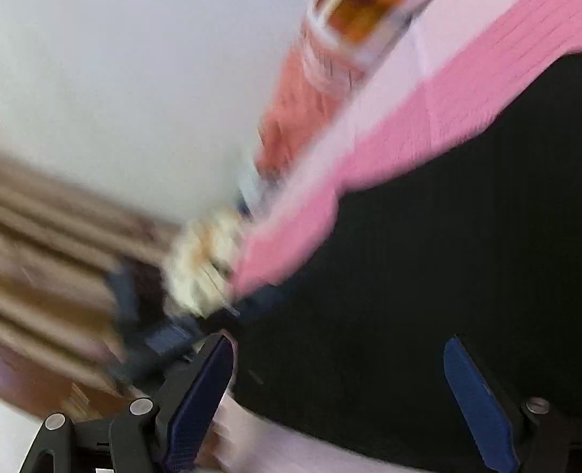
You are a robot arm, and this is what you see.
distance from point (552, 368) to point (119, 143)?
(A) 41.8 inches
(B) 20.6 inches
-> (A)
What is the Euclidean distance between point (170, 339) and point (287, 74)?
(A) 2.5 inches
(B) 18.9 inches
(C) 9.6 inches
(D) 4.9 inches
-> (B)
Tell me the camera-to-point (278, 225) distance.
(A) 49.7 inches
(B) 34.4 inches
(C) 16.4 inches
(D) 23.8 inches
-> (D)
